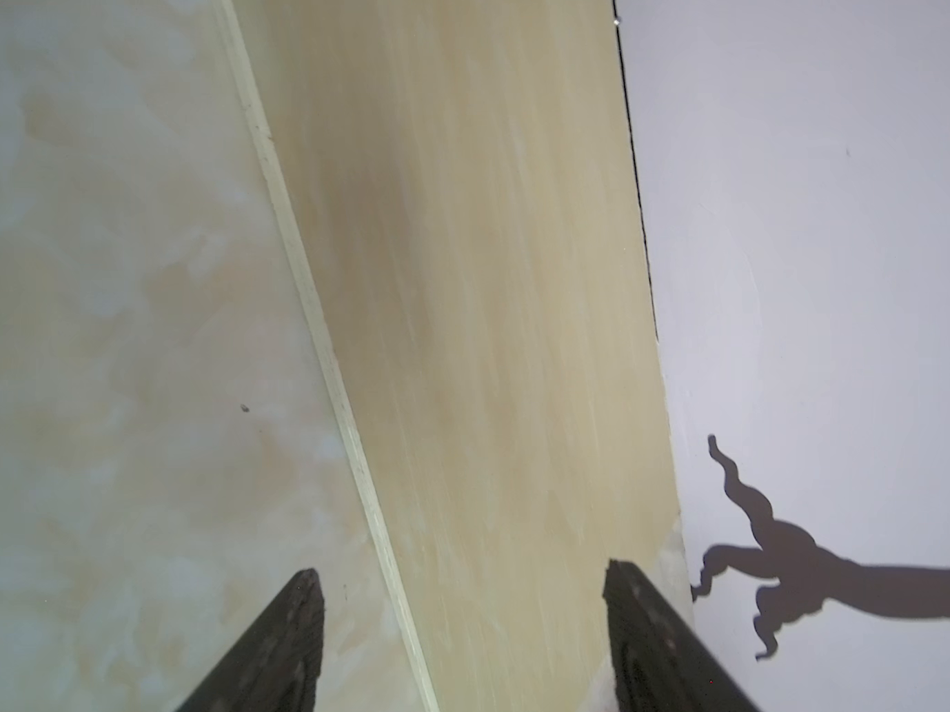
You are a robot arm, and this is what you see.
Prompt: Would a 0.3 meters advance of the TCP along its approach vector fall short of the plywood board at x=434, y=54? (Y/N)
Response: N

Prompt: The plywood board at x=434, y=54 is the target. How far do I shift sideways and vertically to align?
Response: Left: 0.012 meters; up: 0.100 meters

